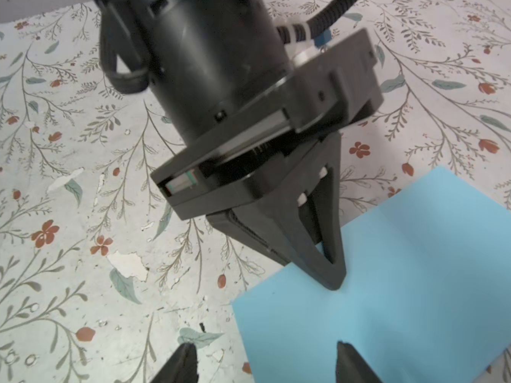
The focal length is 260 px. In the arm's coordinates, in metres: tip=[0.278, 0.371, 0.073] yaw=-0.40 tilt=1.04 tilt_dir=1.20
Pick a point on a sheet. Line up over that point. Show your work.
Sheet: at (417, 306)
Spot straight below the gripper: (268, 367)
Error right in the picture ≈ 0.089 m
Error up in the picture ≈ 0.029 m
Picture right, in the arm's axes = (cos(yaw), sin(yaw)) = (cos(-0.40), sin(-0.40)) = (0.921, -0.389)
Picture up, in the arm's axes = (-sin(yaw), cos(yaw)) = (0.389, 0.921)
Move = error right × picture right + error up × picture up = 0.089 × (0.921, -0.389) + 0.029 × (0.389, 0.921) = (0.093, -0.008) m
Goal = tip + move = (0.278, 0.371) + (0.093, -0.008) = (0.371, 0.363) m
Distance to move = √(0.093² + (-0.008)²) = 0.093 m
Lined up to begin with (within 0.02 m)? 0.093 ≥ 0.02, so no
